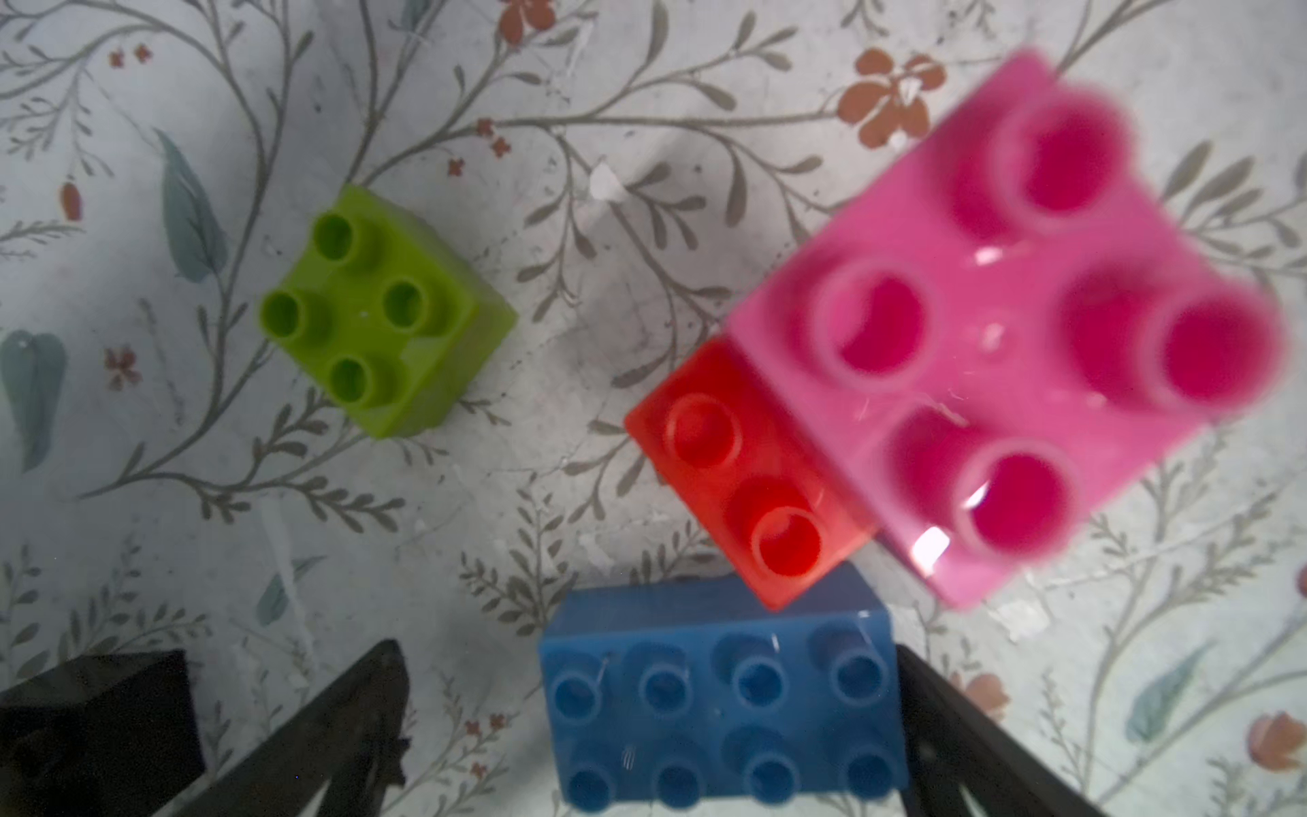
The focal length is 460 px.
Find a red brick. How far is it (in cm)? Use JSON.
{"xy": [736, 487], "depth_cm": 6.0}
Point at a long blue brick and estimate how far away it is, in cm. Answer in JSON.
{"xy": [722, 700], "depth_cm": 8.1}
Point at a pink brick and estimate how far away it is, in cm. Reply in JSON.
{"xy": [1005, 332], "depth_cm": 3.7}
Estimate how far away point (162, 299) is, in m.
0.108
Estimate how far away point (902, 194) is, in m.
0.037
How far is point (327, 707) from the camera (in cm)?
7.2
